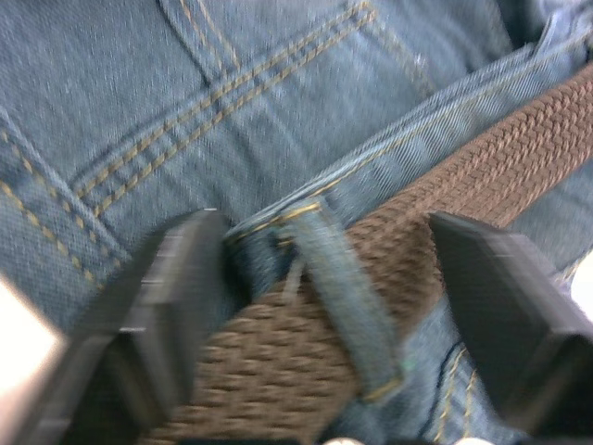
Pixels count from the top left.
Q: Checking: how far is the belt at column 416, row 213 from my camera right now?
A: approximately 104 millimetres
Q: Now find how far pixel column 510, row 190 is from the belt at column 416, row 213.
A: approximately 42 millimetres
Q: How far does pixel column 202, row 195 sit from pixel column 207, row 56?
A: approximately 45 millimetres
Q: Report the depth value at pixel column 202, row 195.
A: approximately 102 millimetres
